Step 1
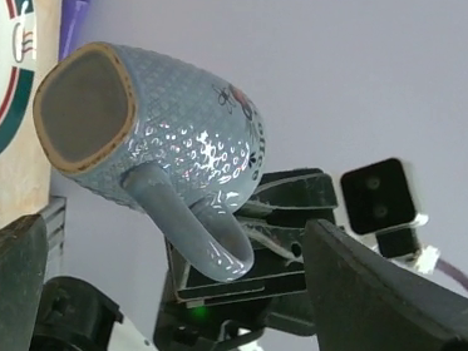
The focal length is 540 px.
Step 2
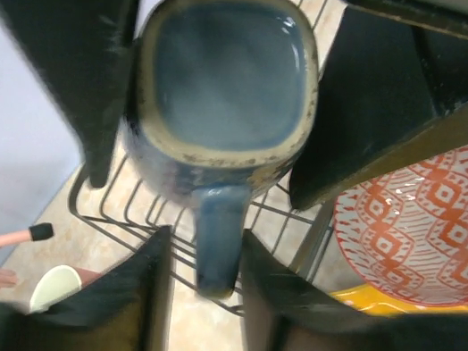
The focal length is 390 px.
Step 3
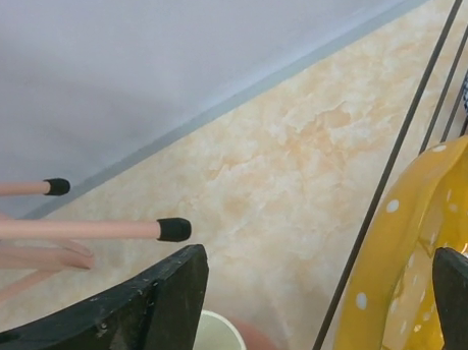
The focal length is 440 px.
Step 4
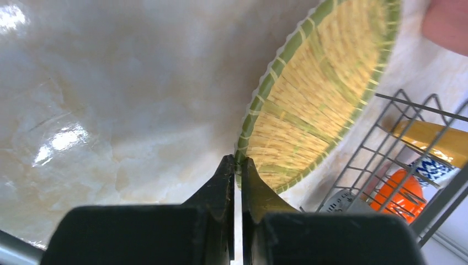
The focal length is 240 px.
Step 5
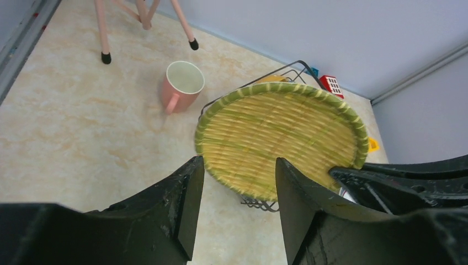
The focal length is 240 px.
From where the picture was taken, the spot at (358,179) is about 240 mm away.
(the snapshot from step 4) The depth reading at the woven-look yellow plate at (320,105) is 195 mm.
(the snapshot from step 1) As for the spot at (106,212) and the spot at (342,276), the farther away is the spot at (106,212).
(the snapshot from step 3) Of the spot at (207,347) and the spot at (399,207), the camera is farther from the spot at (207,347).
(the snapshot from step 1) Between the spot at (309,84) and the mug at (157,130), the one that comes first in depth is the mug at (157,130).
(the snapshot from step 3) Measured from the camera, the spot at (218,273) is 430 mm away.
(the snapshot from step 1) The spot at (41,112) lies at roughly 183 mm from the camera.
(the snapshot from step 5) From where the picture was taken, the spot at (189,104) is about 535 mm away.
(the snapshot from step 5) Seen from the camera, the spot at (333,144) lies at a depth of 231 mm.
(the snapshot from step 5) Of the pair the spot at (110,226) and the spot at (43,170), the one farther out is the spot at (43,170).
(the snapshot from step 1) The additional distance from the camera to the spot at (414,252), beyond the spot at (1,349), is 229 mm.
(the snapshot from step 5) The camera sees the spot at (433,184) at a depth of 206 mm.
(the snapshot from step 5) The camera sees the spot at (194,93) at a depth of 487 mm.
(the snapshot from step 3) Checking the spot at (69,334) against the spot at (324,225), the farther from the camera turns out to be the spot at (324,225).
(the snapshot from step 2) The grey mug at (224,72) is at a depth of 89 mm.
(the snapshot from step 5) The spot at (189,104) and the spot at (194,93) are 56 mm apart.
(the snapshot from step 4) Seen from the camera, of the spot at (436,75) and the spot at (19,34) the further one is the spot at (436,75).
